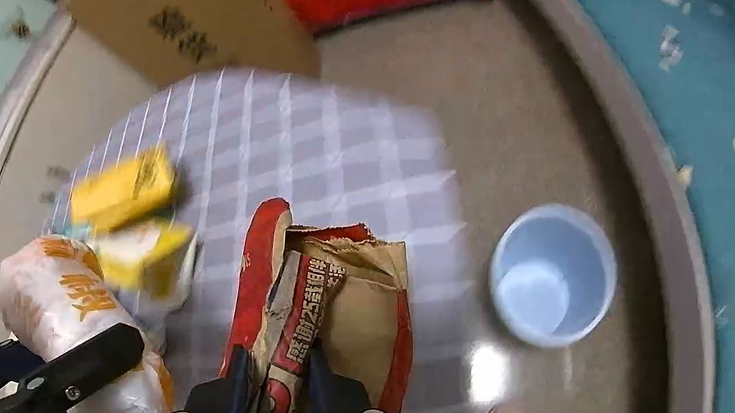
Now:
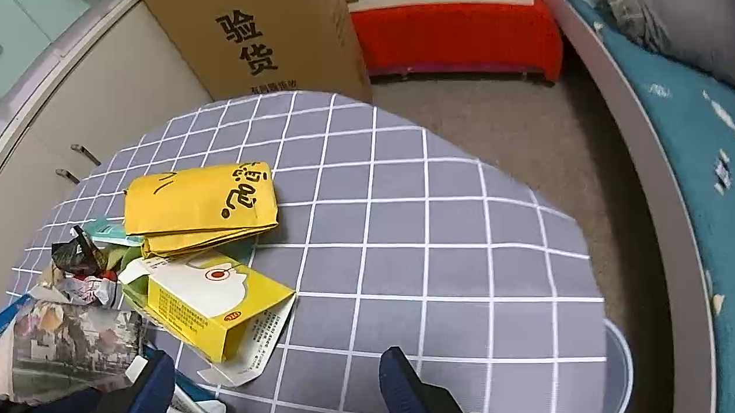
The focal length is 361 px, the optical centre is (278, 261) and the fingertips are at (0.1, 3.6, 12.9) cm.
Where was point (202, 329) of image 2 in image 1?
[134, 277]
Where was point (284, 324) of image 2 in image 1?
[195, 257]
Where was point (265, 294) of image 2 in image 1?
[172, 239]
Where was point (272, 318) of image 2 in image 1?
[185, 255]
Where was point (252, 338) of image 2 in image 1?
[176, 274]
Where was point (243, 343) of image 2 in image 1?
[172, 280]
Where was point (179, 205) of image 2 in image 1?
[105, 195]
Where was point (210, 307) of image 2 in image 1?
[135, 259]
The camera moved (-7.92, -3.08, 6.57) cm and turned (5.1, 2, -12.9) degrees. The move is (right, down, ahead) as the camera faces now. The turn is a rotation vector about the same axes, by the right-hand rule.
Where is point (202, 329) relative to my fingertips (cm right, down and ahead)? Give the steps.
Match in image 1: (134, 277)
Lens distortion: too large to triangulate
Estimated depth ~ 17.7 cm
Right of the camera ~ -3.8 cm
Down from the camera ~ 3.5 cm
From the fingertips = (right, down, depth) - fingertips = (-3.8, 3.5, 17.7) - (0.1, 3.6, 12.9) = (-3.9, -0.1, 4.8) cm
If I closed now, would that point be between the fingertips? no
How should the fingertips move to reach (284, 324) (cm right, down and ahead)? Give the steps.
Match in image 1: (195, 257)
Lens distortion: small
Corrected for the turn = (195, 257) rotated by (-5.1, -2, 12.9) degrees = (181, 269)
Disparity in x = 181 - 284 = -103 px
Pixels from centre = 181 - 278 = -97 px
Depth = (focal length * move right - pixels from centre * move ahead) / disparity = (361 * (-7.92) - (-97) * 6.57) / (-103) = (-2859.12 - (-637.29)) / (-103) = -2221.83 / (-103) = 21.6 cm
Right of the camera = (x - centre x) * depth / focal length = (284 - 278) * 21.6 / 361 = 0.4 cm
Down from the camera = (y - centre y) * depth / focal length = (324 - 261) * 21.6 / 361 = 3.8 cm
From the fingertips = (right, down, depth) - fingertips = (0.4, 3.8, 21.6) - (0.1, 3.6, 12.9) = (0.3, 0.2, 8.7) cm
If I closed now, would that point be between the fingertips? no
